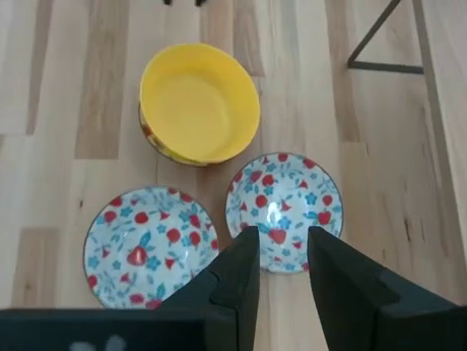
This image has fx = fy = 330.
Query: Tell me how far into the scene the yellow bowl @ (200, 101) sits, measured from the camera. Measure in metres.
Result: Roughly 0.358 meters
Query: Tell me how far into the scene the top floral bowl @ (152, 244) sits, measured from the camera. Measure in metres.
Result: Roughly 0.343 meters
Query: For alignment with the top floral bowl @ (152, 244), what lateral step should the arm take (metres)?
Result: Left: 0.115 meters
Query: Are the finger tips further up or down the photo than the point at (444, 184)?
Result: Down
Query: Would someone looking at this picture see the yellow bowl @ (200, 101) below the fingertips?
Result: No
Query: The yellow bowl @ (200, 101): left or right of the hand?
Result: Left
